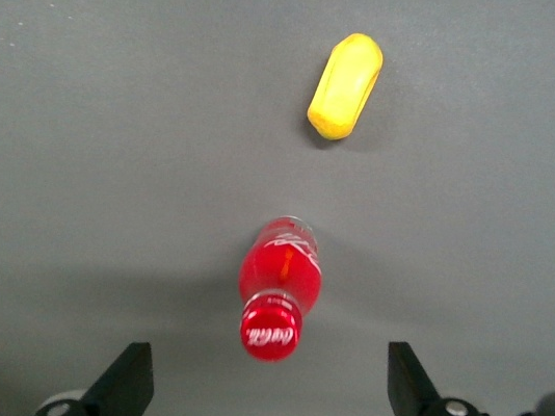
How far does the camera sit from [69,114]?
355 mm

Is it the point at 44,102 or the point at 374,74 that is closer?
the point at 374,74

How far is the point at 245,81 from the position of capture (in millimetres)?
345

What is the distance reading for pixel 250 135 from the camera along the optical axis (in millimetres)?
351

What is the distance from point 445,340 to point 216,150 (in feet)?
0.895

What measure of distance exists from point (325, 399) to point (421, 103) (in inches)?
11.28

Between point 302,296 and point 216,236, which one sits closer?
point 302,296

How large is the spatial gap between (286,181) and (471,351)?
235mm

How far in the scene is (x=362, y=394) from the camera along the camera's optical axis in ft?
1.230

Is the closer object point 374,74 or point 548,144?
point 374,74

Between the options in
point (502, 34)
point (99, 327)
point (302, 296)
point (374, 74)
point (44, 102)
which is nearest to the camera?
point (302, 296)

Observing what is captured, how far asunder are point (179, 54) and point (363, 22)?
0.158m

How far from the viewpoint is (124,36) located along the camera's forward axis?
34.5cm

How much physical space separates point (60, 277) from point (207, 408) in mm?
185

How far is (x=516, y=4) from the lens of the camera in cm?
32.8

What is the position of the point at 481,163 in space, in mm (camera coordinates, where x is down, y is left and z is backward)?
(-39, -180, -345)

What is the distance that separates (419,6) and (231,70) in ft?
0.548

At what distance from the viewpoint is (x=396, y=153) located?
0.347 m

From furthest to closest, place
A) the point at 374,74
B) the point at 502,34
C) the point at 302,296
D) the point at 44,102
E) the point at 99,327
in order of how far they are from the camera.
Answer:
the point at 99,327, the point at 44,102, the point at 502,34, the point at 374,74, the point at 302,296

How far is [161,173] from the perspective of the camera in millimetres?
358

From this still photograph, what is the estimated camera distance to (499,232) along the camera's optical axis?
35.1cm

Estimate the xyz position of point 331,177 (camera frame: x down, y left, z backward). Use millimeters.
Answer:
(-27, -47, -352)

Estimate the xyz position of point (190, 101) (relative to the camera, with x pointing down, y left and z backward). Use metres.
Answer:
(-0.092, 0.075, -0.349)
